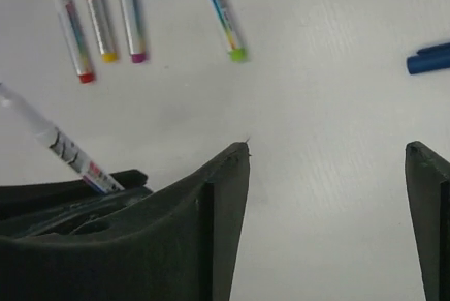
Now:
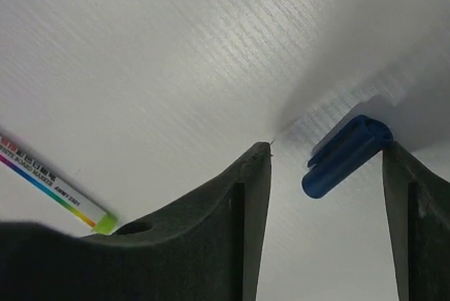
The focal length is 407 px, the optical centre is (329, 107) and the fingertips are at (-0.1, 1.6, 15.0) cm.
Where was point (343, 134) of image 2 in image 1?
out of view
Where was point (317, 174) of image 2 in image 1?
[422, 58]
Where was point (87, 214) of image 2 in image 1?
[234, 39]
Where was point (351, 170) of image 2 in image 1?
[449, 65]
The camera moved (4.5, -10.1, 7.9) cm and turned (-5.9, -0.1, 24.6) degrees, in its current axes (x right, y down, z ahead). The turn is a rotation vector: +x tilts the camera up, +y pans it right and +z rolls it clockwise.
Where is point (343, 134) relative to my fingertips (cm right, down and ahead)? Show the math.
Match in image 1: out of view, so can't triangulate
Estimated depth ≈ 14.5 cm
Right of the camera = (x - centre x) · depth / focal length = (343 - 329) · 14.5 / 407 = 0.5 cm
Down from the camera = (y - centre y) · depth / focal length = (134 - 107) · 14.5 / 407 = 1.0 cm
From the fingertips = (right, down, depth) - fingertips = (0.5, 1.0, 14.5) - (-0.1, 1.6, 15.0) = (0.6, -0.6, -0.5) cm
Between the fingers? yes
